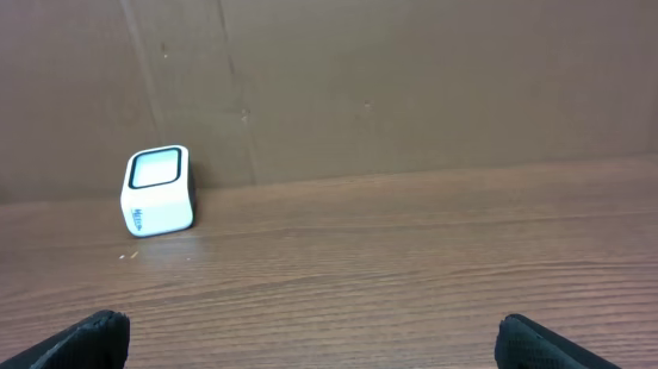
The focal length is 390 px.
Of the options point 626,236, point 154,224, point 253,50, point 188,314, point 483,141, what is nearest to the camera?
point 188,314

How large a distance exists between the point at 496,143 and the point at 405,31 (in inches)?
8.65

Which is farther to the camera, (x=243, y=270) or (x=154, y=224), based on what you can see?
(x=154, y=224)

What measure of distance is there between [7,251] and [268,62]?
460 mm

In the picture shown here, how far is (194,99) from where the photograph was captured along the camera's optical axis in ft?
1.962

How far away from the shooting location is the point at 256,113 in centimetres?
60.1

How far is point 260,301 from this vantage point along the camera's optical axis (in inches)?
14.93

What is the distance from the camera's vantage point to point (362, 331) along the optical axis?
331 millimetres

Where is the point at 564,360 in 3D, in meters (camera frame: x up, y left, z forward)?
(-0.032, -0.043, 0.071)

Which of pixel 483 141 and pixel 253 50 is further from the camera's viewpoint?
pixel 483 141

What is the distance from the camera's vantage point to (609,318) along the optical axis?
1.047ft

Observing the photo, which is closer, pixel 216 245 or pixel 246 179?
pixel 216 245

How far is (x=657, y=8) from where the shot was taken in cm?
51.4

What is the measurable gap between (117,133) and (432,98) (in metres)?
0.510

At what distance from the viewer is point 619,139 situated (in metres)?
0.589

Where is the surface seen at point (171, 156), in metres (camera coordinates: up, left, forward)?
(0.041, 0.233, 0.562)

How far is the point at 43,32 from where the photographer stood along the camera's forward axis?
567 mm

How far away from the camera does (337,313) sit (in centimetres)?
35.4

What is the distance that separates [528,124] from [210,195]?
503 millimetres

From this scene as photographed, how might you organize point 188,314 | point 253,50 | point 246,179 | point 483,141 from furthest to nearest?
point 246,179 → point 483,141 → point 253,50 → point 188,314

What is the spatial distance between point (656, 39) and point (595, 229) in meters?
0.294

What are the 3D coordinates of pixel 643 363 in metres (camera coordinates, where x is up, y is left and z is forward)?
(-0.128, -0.224, 0.281)

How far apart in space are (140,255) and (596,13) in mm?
670
